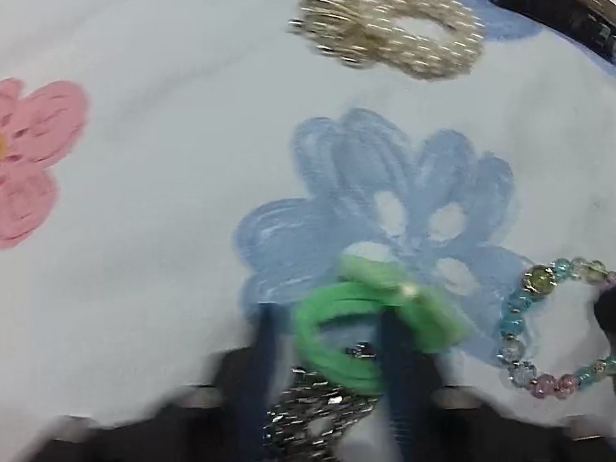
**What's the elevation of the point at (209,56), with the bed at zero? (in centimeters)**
0.0

